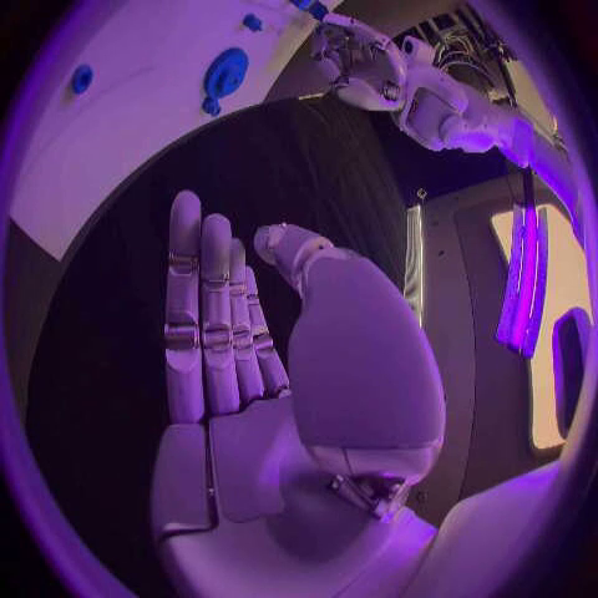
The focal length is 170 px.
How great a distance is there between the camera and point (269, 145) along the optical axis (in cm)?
29.1

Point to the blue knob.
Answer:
(226, 75)

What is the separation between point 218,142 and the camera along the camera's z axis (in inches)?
8.74

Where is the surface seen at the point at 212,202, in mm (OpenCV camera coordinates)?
(-129, -123, 231)

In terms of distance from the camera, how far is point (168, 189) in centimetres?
18.0

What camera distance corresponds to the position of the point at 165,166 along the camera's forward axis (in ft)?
0.56

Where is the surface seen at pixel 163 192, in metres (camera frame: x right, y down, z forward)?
(-0.183, -0.120, 0.176)

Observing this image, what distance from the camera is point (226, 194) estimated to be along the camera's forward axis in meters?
0.25

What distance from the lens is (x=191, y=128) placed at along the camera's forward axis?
0.556 feet

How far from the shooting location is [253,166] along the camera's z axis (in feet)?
0.90

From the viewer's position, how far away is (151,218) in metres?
0.17
